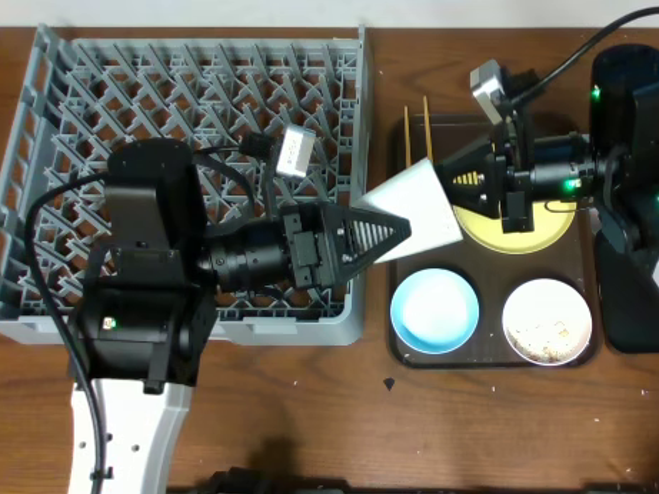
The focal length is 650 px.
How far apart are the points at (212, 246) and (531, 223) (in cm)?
26.2
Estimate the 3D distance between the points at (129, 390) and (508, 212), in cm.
32.6
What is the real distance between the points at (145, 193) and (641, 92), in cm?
35.7
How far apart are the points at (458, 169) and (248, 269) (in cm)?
20.2
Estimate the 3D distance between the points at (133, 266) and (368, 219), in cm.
17.4
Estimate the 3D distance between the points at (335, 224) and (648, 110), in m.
0.248
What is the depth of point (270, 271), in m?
0.515
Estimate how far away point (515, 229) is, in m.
0.569
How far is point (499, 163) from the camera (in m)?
0.559
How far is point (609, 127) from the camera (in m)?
0.520
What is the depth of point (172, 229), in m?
0.457
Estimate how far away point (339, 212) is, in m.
0.497
